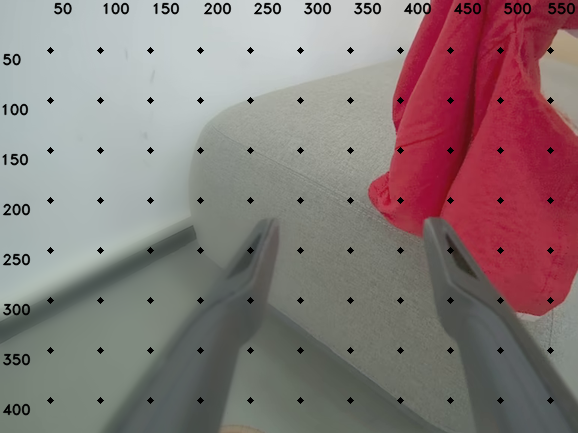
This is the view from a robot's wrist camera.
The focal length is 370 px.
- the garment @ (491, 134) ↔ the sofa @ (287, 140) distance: 302 mm.
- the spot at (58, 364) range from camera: 576 mm.
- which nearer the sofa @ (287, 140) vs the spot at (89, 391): The sofa @ (287, 140).
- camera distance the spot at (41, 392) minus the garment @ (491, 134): 342 mm.
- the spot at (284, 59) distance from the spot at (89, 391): 670 mm.
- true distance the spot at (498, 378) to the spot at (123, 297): 697 mm.
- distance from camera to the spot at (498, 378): 63 mm.
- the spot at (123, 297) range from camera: 674 mm.
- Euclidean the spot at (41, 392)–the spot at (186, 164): 408 mm.
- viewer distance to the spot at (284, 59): 766 mm.
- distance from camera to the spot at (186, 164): 711 mm.
